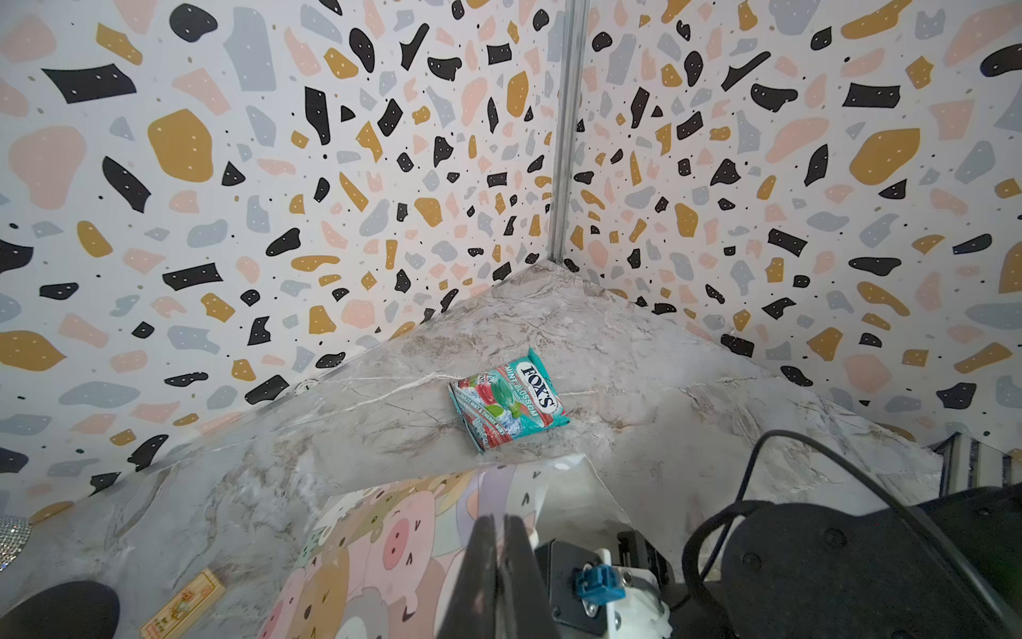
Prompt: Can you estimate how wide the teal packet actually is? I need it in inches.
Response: 5.5 inches

